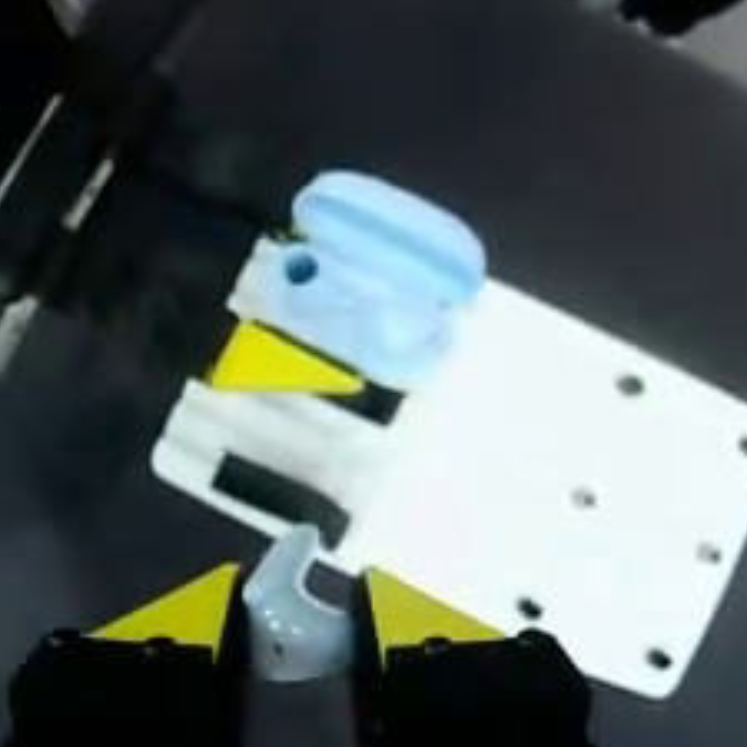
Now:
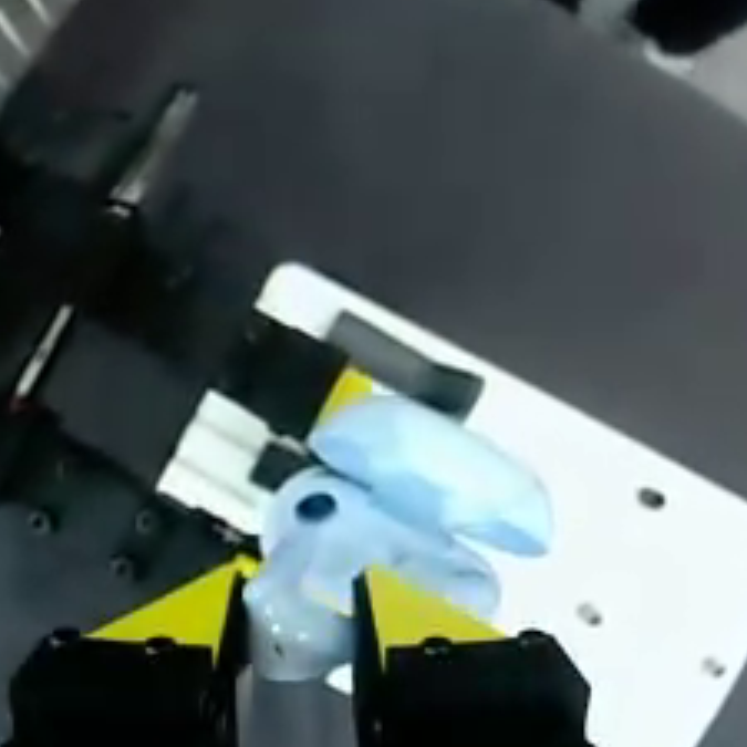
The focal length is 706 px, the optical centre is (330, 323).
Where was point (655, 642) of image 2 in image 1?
[648, 526]
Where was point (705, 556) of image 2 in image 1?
[689, 442]
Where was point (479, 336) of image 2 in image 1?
hidden
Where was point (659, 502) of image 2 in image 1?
[638, 389]
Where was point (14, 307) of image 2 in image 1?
[73, 151]
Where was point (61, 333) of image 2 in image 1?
[106, 175]
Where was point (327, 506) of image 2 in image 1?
[307, 278]
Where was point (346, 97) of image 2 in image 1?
[337, 57]
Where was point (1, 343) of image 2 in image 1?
[62, 176]
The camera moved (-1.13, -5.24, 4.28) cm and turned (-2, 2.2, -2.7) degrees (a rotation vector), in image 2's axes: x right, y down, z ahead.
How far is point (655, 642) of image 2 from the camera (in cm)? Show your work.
Same point in image 1: (648, 526)
Lens distortion: too large to triangulate
Estimated depth ~ 28.1 cm
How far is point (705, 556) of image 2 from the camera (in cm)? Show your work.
Same point in image 1: (689, 442)
Lens distortion: too large to triangulate
Estimated depth ~ 28.5 cm
